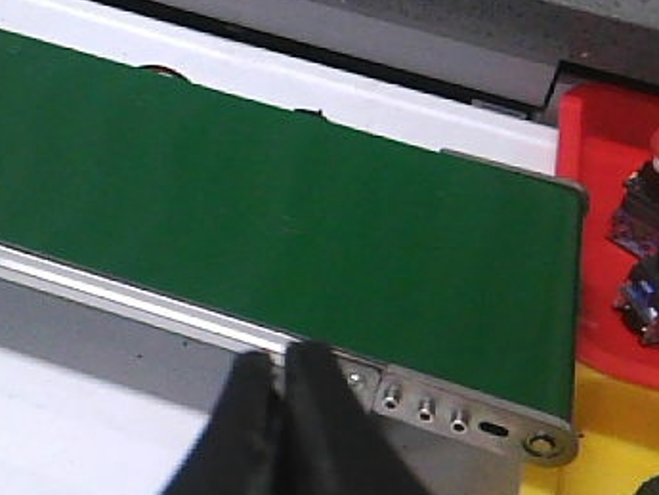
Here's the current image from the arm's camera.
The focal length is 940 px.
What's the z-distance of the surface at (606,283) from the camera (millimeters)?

546 mm

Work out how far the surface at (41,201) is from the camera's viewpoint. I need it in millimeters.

424 mm

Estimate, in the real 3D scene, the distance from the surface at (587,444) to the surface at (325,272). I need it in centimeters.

15.5 cm

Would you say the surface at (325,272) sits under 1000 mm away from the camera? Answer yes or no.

yes

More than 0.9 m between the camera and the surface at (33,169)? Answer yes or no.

no

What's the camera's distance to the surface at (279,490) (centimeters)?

9.3 cm

